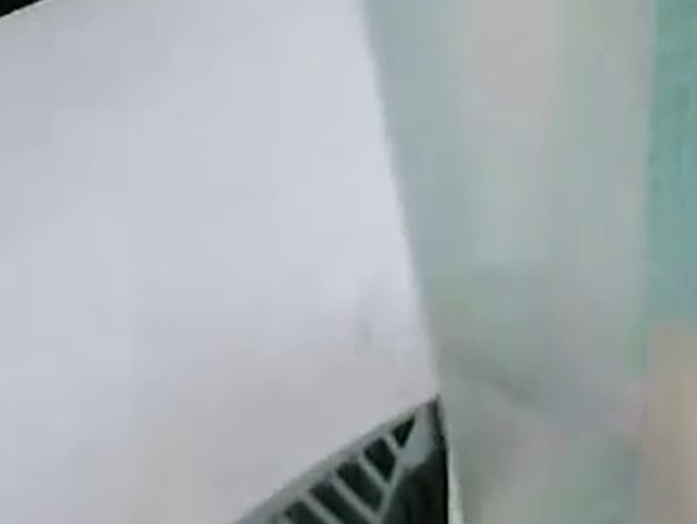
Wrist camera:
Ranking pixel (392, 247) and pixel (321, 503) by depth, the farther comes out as pixel (392, 247).
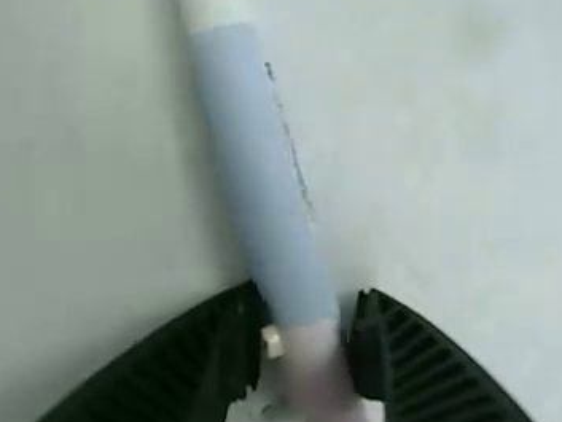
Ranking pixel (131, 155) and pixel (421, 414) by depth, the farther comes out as pixel (131, 155).
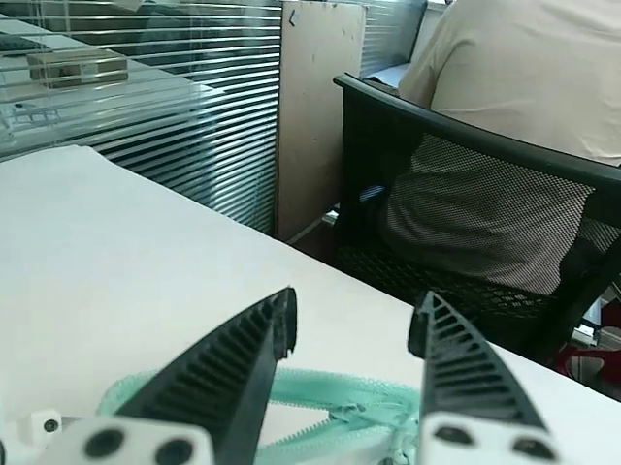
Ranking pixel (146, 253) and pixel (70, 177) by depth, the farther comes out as pixel (70, 177).
